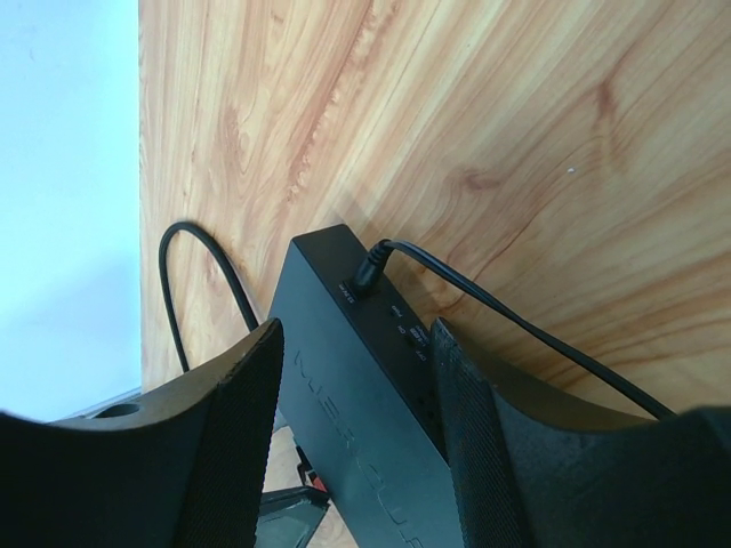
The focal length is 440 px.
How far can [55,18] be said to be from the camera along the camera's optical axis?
0.288 metres

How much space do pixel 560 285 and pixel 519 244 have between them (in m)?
0.015

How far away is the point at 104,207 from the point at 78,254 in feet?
0.261

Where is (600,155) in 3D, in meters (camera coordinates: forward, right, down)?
(0.095, 0.052, -0.025)

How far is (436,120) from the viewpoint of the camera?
0.126m

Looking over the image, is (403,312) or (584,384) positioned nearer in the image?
(584,384)

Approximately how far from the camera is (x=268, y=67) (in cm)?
18.8

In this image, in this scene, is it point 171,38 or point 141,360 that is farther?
point 141,360

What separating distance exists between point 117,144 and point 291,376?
0.313 metres

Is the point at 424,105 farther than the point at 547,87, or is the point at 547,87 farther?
the point at 424,105

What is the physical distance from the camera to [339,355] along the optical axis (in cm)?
15.8

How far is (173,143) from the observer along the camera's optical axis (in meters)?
0.315

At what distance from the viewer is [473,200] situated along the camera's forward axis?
0.408 feet

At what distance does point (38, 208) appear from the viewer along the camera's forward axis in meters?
0.406

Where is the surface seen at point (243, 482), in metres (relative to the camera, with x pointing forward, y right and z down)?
(0.102, -0.027, 0.049)

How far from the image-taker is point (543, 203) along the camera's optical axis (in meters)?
0.108

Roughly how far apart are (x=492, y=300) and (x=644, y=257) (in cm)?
4.2

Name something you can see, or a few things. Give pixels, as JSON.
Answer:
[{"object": "black power cord", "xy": [503, 313]}]
